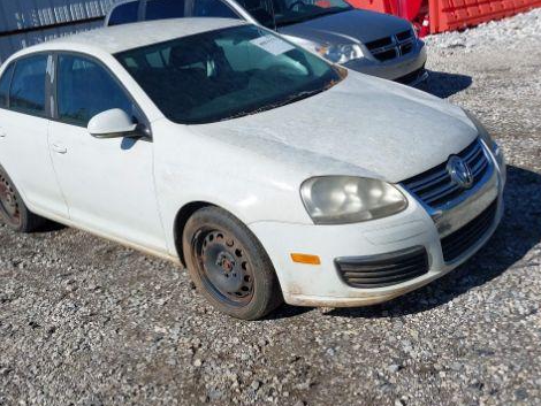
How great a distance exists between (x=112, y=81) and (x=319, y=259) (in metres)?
1.91

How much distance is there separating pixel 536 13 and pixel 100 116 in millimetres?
11845

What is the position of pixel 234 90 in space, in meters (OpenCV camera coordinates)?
(-0.24, -0.74, 4.47)

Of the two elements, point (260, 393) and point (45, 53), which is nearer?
point (260, 393)

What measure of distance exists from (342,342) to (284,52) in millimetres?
2273

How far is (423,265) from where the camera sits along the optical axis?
11.9 feet

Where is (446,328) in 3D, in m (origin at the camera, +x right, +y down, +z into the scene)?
(0.94, 0.67, 3.70)

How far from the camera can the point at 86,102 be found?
462cm

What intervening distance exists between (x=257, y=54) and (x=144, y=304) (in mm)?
1922

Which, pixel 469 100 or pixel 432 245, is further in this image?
pixel 469 100

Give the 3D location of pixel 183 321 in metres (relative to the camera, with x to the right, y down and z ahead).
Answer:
(-0.53, 0.73, 4.16)

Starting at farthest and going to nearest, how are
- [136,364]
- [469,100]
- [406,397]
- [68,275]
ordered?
[469,100] → [68,275] → [136,364] → [406,397]

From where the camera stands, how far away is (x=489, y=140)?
4421 millimetres

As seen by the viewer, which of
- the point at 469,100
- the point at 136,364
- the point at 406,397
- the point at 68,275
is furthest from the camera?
the point at 469,100

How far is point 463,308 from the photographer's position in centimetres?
385

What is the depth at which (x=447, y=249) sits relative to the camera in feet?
12.2

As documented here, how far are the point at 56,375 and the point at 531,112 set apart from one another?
5.86 metres

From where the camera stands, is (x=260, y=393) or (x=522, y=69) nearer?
(x=260, y=393)

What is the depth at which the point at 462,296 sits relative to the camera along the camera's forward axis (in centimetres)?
398

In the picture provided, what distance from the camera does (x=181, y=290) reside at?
4558 millimetres

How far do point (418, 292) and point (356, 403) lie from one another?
1.06 m

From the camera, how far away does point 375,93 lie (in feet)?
15.2

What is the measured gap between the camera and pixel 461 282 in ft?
13.5
